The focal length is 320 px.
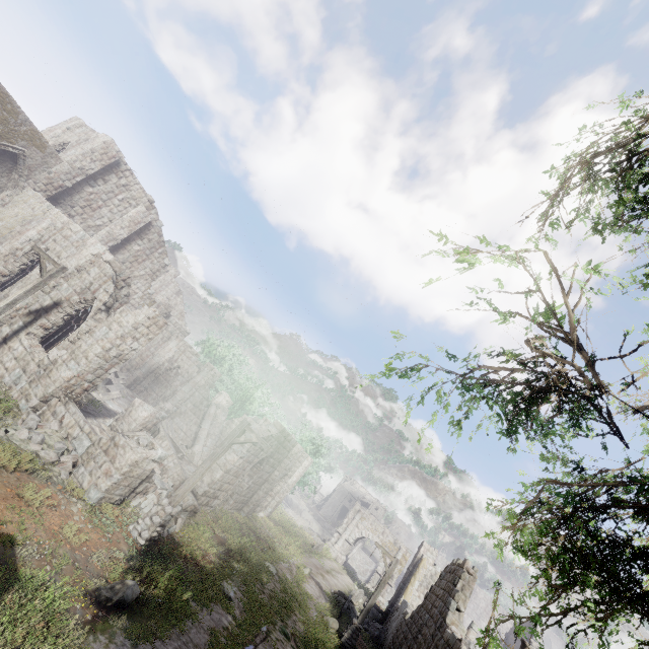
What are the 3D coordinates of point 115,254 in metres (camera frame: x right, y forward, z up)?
(-17.21, 26.67, 5.79)

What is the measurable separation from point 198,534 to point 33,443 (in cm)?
711

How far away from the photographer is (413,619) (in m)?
17.5

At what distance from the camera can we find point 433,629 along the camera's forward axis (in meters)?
13.7

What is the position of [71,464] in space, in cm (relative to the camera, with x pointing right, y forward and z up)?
(-804, 1031, -446)

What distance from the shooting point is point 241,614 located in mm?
11250

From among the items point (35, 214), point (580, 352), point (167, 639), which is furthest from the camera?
point (35, 214)

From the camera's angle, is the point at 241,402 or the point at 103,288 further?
the point at 241,402

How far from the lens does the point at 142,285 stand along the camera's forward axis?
3003cm

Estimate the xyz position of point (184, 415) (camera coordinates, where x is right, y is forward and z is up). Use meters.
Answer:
(-11.45, 26.45, -7.40)

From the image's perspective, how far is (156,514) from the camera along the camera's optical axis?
10609mm

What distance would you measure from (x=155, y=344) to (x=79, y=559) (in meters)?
25.0

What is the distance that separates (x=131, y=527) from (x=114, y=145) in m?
24.0

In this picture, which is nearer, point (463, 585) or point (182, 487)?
point (182, 487)

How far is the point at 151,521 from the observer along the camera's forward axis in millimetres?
10484

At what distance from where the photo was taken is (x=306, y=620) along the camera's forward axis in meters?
15.0

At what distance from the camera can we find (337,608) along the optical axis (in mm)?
20672

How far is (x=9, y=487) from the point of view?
8.00 metres

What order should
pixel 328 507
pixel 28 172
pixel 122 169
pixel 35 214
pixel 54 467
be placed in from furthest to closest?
pixel 328 507
pixel 122 169
pixel 28 172
pixel 35 214
pixel 54 467

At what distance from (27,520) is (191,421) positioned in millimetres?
19322

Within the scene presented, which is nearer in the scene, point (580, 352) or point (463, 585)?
point (580, 352)

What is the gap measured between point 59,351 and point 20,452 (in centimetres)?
523

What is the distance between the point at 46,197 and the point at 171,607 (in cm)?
2463
